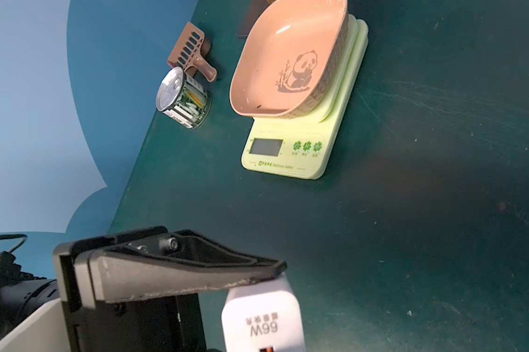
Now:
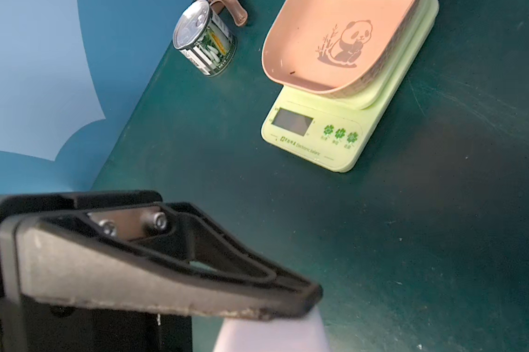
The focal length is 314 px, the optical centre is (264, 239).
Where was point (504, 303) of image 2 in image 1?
[472, 254]
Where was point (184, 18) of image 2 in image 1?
[163, 85]
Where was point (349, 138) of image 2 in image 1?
[315, 148]
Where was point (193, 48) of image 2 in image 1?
[173, 107]
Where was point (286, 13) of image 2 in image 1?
[244, 60]
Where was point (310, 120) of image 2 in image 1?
[280, 142]
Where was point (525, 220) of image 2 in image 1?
[474, 178]
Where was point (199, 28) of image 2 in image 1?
[177, 89]
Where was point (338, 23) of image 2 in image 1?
[289, 59]
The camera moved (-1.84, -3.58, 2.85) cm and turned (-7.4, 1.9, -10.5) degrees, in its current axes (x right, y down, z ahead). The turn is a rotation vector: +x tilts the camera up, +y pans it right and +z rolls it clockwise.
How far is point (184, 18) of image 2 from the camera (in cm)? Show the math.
In image 1: (163, 85)
Lens distortion: small, but non-square pixels can throw off triangulation
Depth ≈ 49.5 cm
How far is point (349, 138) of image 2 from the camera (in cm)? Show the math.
In image 1: (315, 148)
Lens distortion: small, but non-square pixels can throw off triangulation
Depth ≈ 31.5 cm
